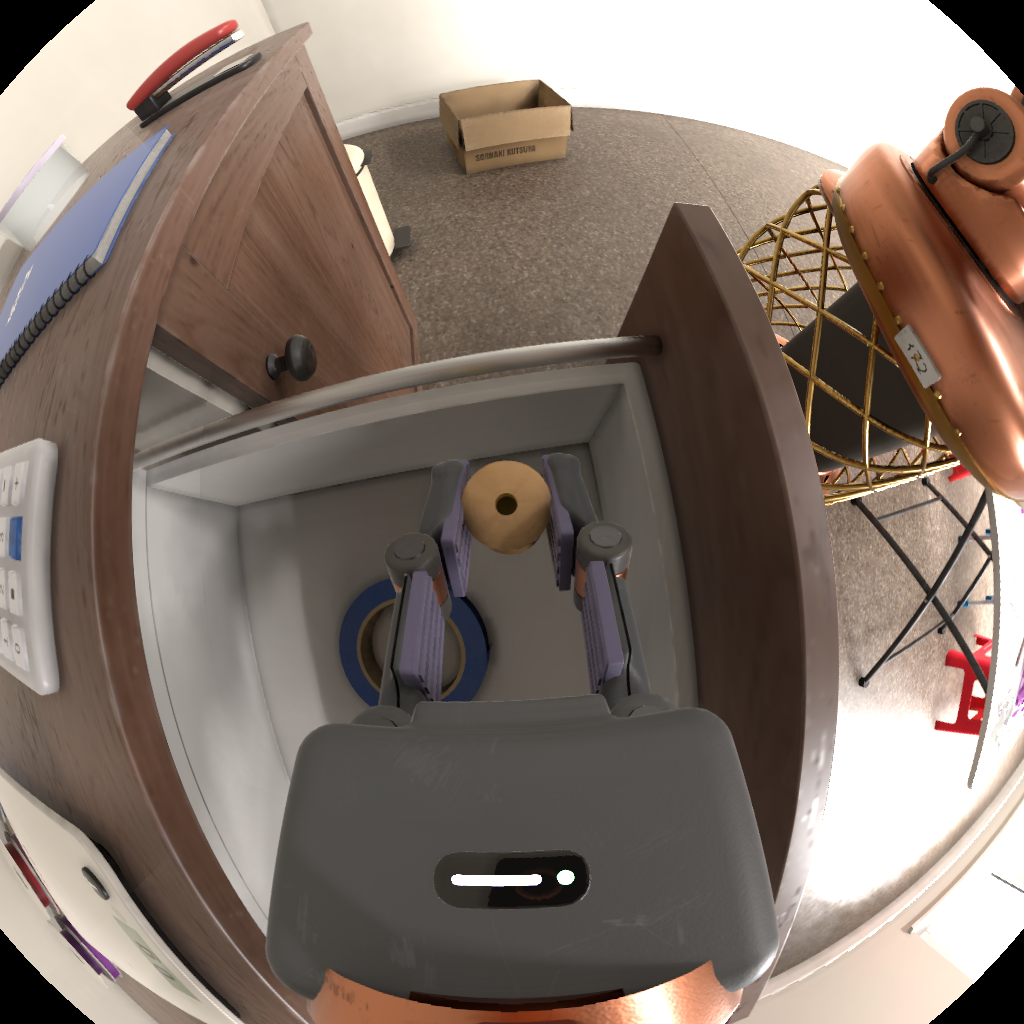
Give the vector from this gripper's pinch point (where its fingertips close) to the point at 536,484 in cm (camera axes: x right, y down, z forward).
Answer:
(0.9, -0.7, -1.5)

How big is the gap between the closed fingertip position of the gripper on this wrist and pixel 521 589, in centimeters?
17.0

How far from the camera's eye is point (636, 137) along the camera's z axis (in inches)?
41.35

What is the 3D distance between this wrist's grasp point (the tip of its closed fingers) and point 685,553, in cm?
10.1

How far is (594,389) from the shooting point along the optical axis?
20.2cm

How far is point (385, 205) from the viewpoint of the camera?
1.00 metres

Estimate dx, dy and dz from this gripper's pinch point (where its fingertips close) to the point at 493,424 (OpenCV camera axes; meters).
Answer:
(-0.010, -0.051, 0.098)

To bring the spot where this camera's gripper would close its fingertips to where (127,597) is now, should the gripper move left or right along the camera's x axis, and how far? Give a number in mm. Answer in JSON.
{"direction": "left", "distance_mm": 134}

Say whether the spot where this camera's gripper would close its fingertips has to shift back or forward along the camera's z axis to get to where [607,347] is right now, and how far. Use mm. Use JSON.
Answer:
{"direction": "forward", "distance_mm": 28}

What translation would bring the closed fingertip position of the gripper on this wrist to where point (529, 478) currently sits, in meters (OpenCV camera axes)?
(0.007, -0.009, -0.014)

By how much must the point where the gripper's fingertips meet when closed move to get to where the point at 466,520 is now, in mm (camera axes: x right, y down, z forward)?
(-12, 4, -15)

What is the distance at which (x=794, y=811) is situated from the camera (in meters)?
0.09

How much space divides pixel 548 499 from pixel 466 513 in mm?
25

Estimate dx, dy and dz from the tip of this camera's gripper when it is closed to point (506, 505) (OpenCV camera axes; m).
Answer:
(0.000, -0.001, -0.010)

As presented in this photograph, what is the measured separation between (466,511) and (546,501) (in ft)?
0.08

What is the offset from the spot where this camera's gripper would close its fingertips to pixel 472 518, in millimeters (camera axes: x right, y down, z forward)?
(-11, 3, -16)

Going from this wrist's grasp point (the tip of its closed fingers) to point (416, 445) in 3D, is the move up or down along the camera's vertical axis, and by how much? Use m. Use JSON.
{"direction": "up", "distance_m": 0.042}

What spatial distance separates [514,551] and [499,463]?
0.05 metres

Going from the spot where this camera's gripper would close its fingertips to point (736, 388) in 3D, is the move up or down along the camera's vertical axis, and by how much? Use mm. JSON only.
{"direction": "up", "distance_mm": 40}

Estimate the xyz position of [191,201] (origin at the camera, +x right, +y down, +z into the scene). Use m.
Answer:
(-0.166, -0.161, 0.111)
